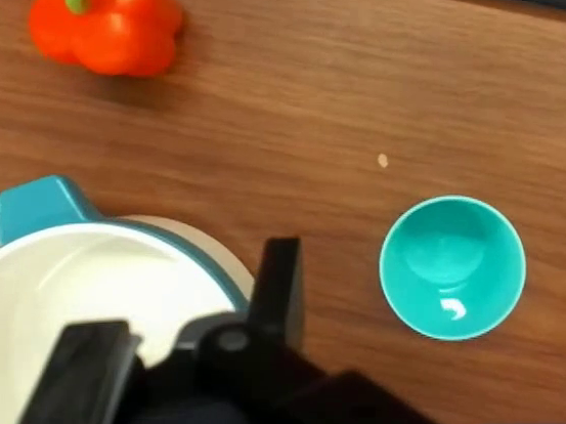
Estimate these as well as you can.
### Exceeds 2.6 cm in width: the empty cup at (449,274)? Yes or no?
yes

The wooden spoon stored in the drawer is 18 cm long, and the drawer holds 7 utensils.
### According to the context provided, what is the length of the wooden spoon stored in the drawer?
The wooden spoon stored in the drawer is 18 cm long.

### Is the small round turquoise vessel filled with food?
No, the small round turquoise vessel does not contain any food.

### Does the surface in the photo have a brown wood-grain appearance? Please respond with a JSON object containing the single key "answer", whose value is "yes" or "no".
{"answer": "yes"}

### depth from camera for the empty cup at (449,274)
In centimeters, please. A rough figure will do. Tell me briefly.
Somewhere near 32 cm.

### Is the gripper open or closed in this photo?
The gripper is open.

